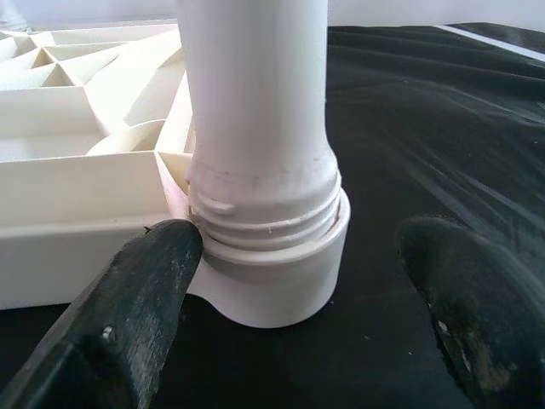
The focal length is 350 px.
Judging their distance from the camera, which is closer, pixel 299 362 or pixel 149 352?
pixel 149 352

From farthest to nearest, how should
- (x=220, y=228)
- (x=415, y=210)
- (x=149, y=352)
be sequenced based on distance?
(x=415, y=210), (x=220, y=228), (x=149, y=352)

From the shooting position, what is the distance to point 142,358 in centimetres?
6.3

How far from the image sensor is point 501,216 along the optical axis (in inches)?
6.70

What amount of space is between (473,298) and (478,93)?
31.4cm

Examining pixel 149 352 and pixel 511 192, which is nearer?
pixel 149 352

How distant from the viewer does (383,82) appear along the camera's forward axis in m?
0.350

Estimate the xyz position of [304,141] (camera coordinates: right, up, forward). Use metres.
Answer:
(0.008, 0.014, 0.082)

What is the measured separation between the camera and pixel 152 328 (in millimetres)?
66

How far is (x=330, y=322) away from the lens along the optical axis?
11.7 centimetres

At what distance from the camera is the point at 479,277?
0.067 meters

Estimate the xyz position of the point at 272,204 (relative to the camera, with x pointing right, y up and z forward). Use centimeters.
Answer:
(0.0, -0.1, 8.5)

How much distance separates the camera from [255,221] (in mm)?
87

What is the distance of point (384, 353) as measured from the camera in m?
0.107

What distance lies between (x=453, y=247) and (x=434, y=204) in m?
0.113

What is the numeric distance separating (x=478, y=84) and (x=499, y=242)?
24.2 cm

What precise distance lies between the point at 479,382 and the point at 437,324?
2.4cm

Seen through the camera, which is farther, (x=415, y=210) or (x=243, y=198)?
(x=415, y=210)

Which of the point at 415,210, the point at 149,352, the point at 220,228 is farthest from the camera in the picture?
the point at 415,210

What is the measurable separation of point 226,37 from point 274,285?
6.6 centimetres

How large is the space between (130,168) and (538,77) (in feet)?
1.333

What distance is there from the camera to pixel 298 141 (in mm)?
81

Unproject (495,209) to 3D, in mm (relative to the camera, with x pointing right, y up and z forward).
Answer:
(113, -4, 174)
